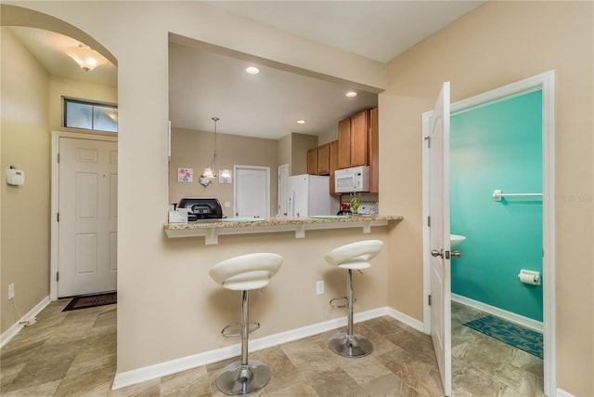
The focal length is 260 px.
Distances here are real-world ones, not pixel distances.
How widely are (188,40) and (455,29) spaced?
214cm

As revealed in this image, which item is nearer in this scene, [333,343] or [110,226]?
[333,343]

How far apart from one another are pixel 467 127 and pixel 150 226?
3.48m

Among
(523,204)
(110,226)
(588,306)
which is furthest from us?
(110,226)

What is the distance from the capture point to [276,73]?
290cm

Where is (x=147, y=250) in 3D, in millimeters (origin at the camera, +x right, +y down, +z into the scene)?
(-1018, 353, 1752)

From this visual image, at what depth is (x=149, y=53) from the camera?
1757 mm

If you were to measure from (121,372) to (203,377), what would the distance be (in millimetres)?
527

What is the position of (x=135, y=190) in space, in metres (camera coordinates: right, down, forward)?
(-1.07, -0.06, 1.71)

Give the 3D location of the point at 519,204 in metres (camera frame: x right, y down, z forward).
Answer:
(2.26, 0.06, 2.62)

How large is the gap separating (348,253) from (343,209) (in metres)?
2.59

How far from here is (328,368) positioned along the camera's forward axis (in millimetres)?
1874

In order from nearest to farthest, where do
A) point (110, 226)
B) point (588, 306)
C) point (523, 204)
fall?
point (588, 306)
point (523, 204)
point (110, 226)

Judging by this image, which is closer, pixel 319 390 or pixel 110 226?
pixel 319 390

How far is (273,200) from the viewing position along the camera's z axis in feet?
19.5

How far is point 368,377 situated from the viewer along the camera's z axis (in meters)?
1.77

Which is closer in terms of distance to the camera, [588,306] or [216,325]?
[588,306]

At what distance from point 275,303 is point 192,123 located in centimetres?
385

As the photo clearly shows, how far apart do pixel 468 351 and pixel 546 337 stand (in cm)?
66

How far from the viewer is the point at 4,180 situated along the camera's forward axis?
2.15 m

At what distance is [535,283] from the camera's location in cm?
245

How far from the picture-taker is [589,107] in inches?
56.7

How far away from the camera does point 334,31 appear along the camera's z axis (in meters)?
2.24
